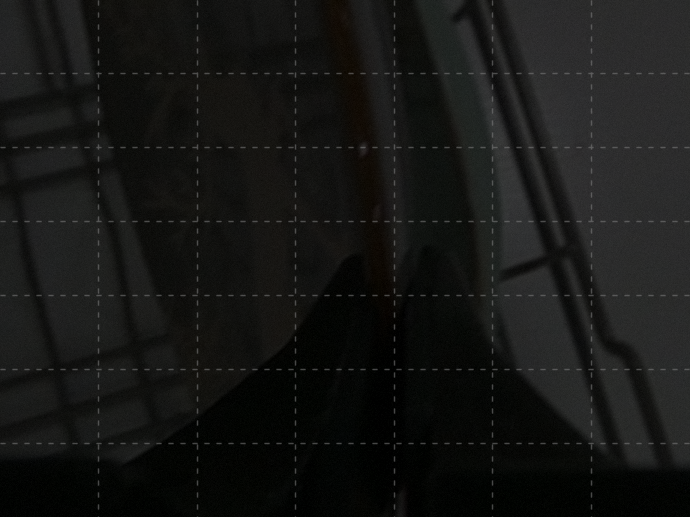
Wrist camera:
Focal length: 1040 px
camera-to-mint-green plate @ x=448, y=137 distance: 22.5 cm.
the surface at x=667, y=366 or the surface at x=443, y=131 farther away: The surface at x=667, y=366.
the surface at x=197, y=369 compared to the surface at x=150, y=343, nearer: The surface at x=197, y=369.
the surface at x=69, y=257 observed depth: 39.7 cm.
